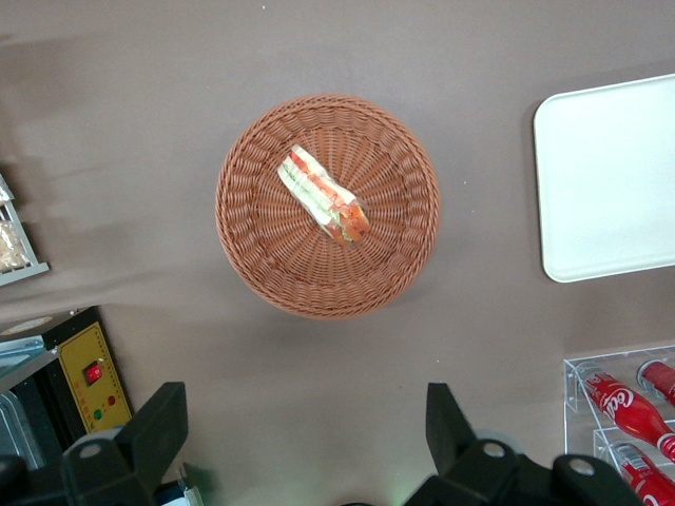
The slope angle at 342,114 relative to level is 62°.
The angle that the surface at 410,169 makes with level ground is 60°.
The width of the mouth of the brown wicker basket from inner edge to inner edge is 274 millimeters.
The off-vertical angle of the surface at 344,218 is 34°.
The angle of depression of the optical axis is 79°.
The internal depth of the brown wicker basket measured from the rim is 44 millimeters.
